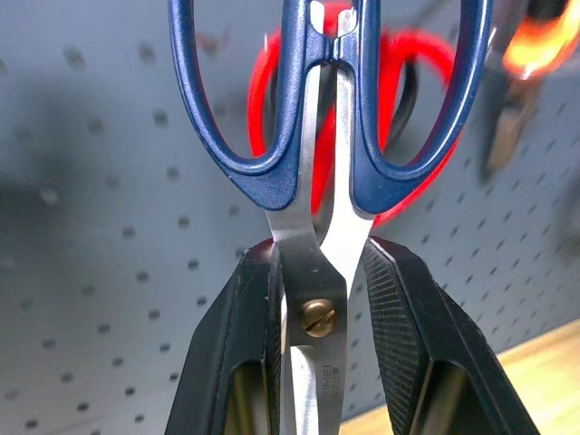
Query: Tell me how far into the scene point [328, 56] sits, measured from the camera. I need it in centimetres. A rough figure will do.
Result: About 8 centimetres.
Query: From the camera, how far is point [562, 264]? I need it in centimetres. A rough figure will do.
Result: About 31 centimetres.
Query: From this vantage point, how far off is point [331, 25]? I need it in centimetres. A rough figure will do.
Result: About 8 centimetres.
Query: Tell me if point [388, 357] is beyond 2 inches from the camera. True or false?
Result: True.
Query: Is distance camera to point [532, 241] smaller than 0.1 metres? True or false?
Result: False.
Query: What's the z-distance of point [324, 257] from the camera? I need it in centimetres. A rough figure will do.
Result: About 9 centimetres.
